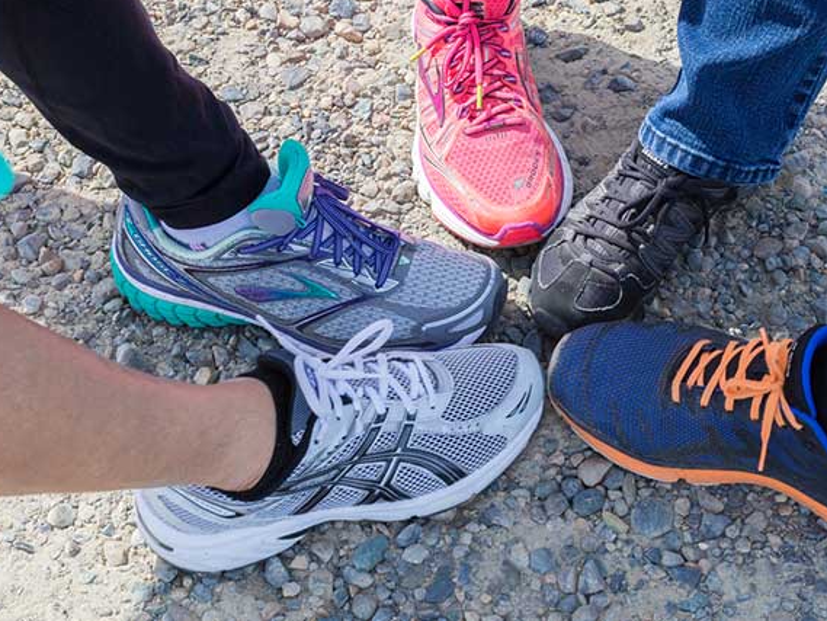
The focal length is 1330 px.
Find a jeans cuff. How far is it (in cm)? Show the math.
Pixel: (701, 160)
Edge pixels: (638, 138), (772, 179)
Size in pixels = √((772 - 638)² + (179 - 138)²) = 140 px
Real size ≈ 9.0 cm
Depth = focal length × real size / size in pixels = 1330 × 9.0 / 140 = 85.5 cm
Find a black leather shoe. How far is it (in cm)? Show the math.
Pixel: (621, 243)
Edge pixels: (537, 322), (692, 176)
Size in pixels = √((692 - 537)² + (322 - 176)²) = 213 px
Real size ≈ 13.9 cm
Depth = focal length × real size / size in pixels = 1330 × 13.9 / 213 = 86.8 cm
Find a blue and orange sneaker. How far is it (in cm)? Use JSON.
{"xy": [752, 432], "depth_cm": 78.2}
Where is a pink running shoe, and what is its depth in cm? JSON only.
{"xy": [483, 122], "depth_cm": 92.4}
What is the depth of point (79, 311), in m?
0.91
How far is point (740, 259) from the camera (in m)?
0.93
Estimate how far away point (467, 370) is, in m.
0.82
